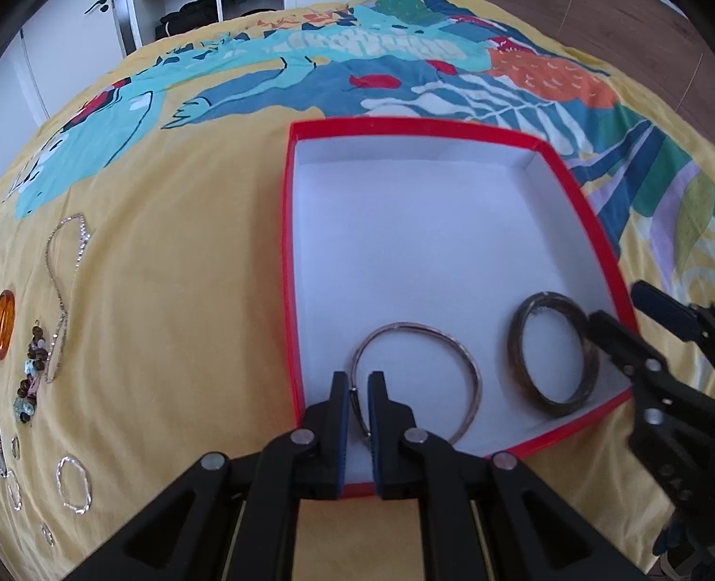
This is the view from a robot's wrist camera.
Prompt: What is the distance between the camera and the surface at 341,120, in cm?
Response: 16.7 cm.

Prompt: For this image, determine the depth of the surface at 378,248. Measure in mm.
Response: 169 mm.

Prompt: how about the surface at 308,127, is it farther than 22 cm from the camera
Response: No.

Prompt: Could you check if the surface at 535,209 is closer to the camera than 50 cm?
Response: Yes.

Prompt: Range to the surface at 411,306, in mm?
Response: 154 mm.

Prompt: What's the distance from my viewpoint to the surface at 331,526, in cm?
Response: 10.0 cm.

